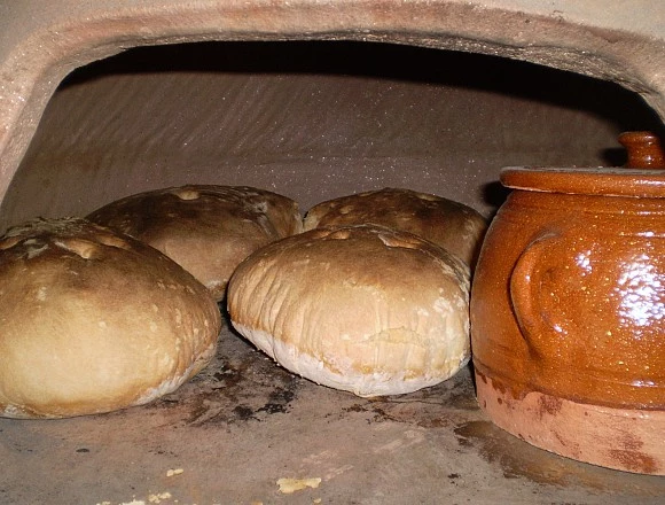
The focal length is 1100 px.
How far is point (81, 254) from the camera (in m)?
1.103
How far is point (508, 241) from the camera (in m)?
0.994
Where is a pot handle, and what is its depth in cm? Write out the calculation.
Pixel: (531, 290)
Endpoints: (530, 347), (536, 239)
Apparent size = √((536 − 530)² + (347 − 239)²) = 108 px
True size ≈ 9.2 cm
Distance from the camera = focal length × true size ÷ apparent size = 1100 × 9.2 ÷ 108 = 93.7 cm
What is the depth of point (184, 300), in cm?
111.1
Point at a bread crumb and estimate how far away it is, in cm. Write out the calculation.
Pixel: (297, 484)
Endpoints: (279, 486), (320, 481)
Apparent size = √((320 − 279)² + (486 − 481)²) = 41 px
True size ≈ 3.5 cm
Distance from the camera = focal length × true size ÷ apparent size = 1100 × 3.5 ÷ 41 = 93.9 cm
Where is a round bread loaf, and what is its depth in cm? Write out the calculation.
Pixel: (356, 309)
Endpoints: (229, 290), (468, 325)
Apparent size = √((468 − 229)² + (325 − 290)²) = 242 px
True size ≈ 23.6 cm
Distance from the camera = focal length × true size ÷ apparent size = 1100 × 23.6 ÷ 242 = 107.3 cm
